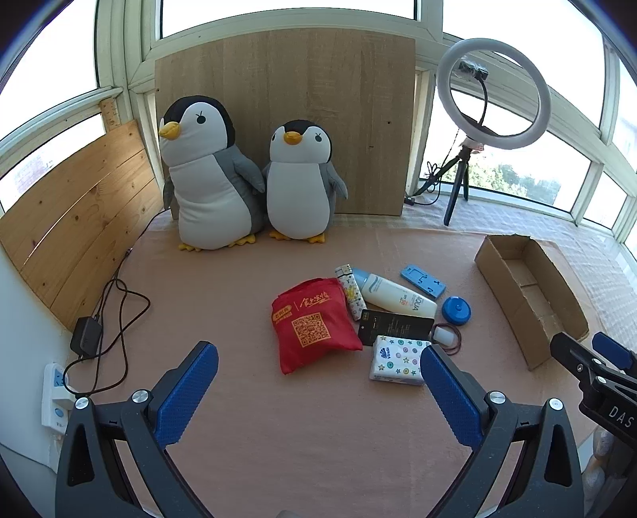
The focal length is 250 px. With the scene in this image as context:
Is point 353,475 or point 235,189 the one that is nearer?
point 353,475

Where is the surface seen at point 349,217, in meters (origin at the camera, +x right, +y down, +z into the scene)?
(0.063, -0.117, 0.518)

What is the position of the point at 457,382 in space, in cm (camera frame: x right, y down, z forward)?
(5.1, 4.2, 7.5)

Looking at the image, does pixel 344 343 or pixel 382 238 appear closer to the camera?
pixel 344 343

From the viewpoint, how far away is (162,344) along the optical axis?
0.298 m

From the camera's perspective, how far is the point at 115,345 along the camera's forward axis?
28.4cm

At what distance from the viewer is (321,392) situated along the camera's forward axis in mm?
268

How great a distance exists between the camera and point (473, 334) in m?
0.315

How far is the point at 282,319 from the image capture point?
302mm

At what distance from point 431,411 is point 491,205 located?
0.654m

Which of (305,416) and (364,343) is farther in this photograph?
(364,343)

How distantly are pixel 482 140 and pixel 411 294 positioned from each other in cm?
38.9

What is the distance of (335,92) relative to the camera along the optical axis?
1.228ft

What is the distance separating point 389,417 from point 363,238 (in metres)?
0.322

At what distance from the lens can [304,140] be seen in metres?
0.338

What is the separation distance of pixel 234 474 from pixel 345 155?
546 millimetres

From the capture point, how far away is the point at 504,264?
1.080ft

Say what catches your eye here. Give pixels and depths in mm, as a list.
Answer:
- wooden board [287, 92]: 373 mm
